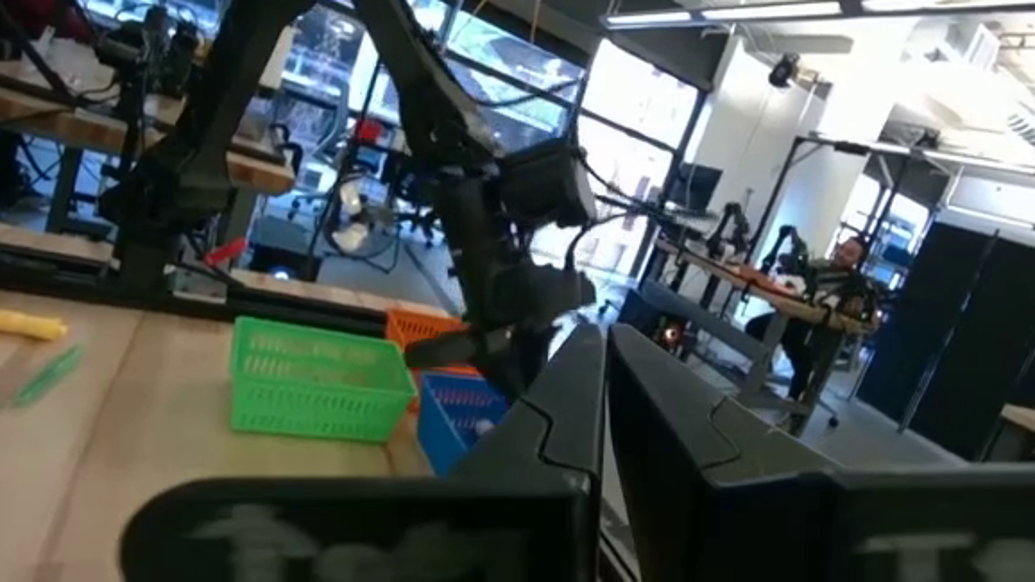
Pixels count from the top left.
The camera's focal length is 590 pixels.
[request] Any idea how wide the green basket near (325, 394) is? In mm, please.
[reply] About 149 millimeters.
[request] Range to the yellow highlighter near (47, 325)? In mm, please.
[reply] 488 millimeters.
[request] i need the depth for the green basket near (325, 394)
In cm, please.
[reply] Somewhere near 47.6 centimeters.
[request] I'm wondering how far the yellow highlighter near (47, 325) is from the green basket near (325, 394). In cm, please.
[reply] Just about 24.7 centimeters.
